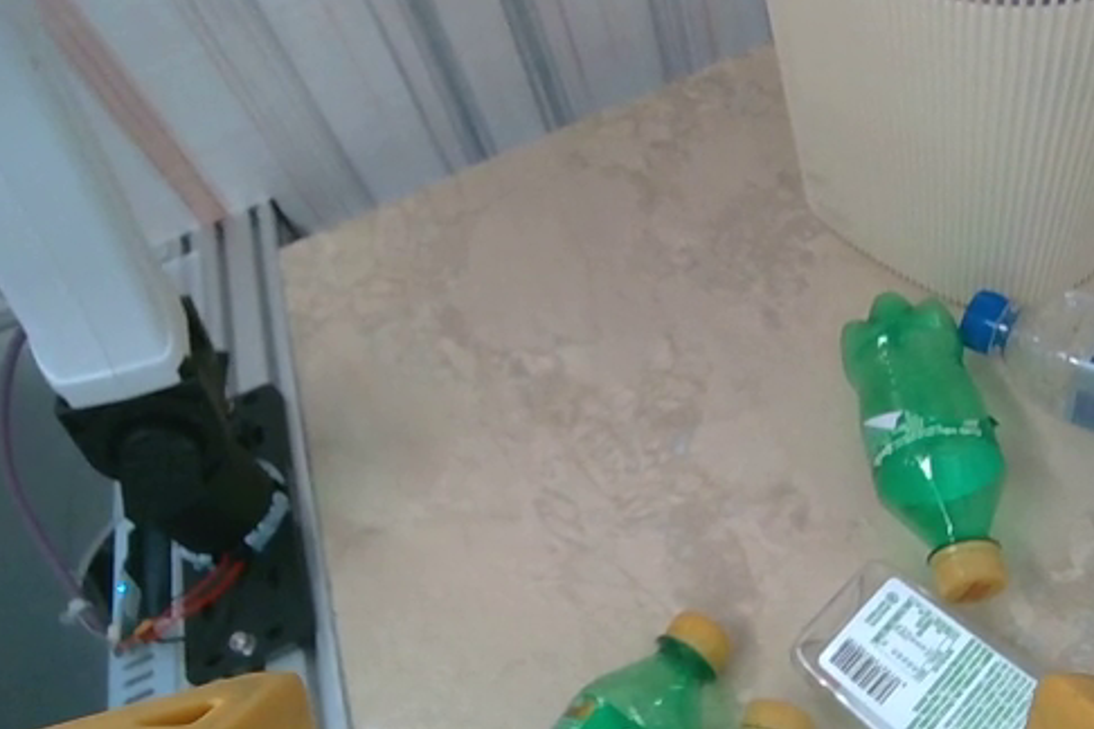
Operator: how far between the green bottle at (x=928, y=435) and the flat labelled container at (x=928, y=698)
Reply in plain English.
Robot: Straight line: 11.6 cm.
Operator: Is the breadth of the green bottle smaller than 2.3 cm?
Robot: No
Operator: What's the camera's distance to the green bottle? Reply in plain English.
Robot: Approximately 40.6 cm.
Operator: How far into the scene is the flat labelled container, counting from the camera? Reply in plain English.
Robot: Roughly 35.5 cm from the viewpoint.
